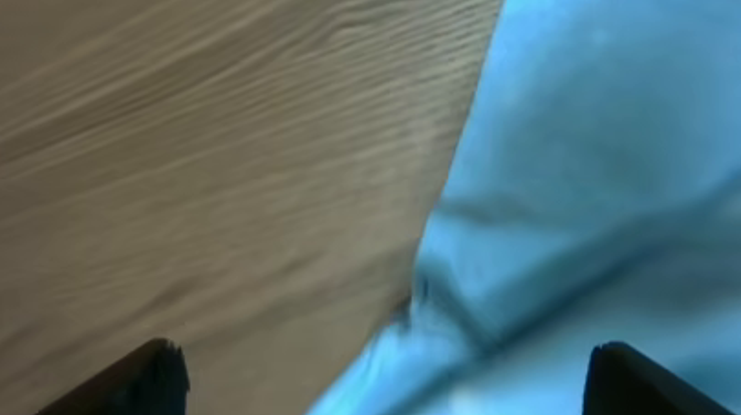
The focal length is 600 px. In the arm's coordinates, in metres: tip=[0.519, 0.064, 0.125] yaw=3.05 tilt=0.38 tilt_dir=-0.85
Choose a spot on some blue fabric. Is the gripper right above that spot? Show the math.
Blue fabric: at (705, 209)
Where the gripper would land: (486, 190)
Gap right in the picture: about 0.074 m
Gap up in the picture: about -0.001 m
Picture right, in the arm's axes = (cos(yaw), sin(yaw)) = (cos(3.05), sin(3.05)) = (-0.996, 0.091)
Picture up, in the arm's axes = (-sin(yaw), cos(yaw)) = (-0.091, -0.996)
Move = gap right * picture right + gap up * picture up = 0.074 * (-0.996, 0.091) + (-0.001) * (-0.091, -0.996) = (-0.074, 0.008) m
New position = tip + move = (0.519, 0.064) + (-0.074, 0.008) = (0.445, 0.072) m
Length of the move = sqrt((-0.074)^2 + 0.008^2) = 0.074 m
Lined up (within 0.02 m)? 0.074 >= 0.02, so no
